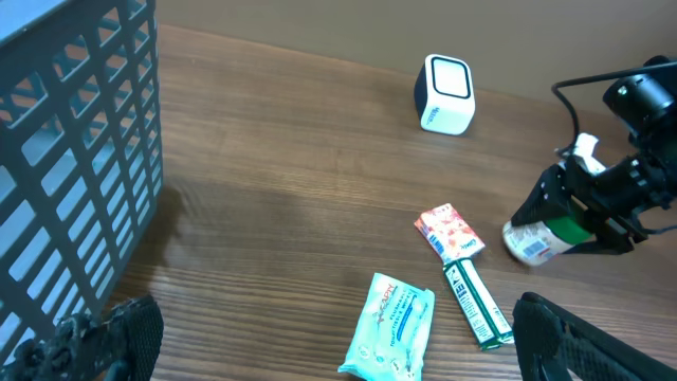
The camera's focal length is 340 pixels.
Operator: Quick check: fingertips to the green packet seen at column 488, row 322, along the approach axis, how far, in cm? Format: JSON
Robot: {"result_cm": 19.1}
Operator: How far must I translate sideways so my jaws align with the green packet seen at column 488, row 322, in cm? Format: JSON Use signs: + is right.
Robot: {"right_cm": 15.6}
